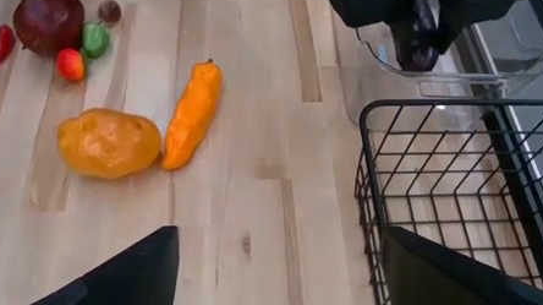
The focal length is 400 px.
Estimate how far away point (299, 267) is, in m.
0.363
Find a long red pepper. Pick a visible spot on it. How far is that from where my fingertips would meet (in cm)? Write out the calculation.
Where the fingertips would meet: pixel (289, 247), depth ≈ 10.9 cm
Long red pepper: pixel (5, 37), depth ≈ 45.0 cm
Forward = object depth - fingertip depth = 45.0 - 10.9 = 34.1 cm
Right of the fingertips ≈ -29.3 cm
Down from the fingertips ≈ -18.1 cm
Total distance = sqrt(forward^2 + right^2 + down^2) = sqrt(34.1^2 + (-29.3)^2 + (-18.1)^2) = 48.5 cm
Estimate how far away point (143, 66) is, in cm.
45.9
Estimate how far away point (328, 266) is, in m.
0.366
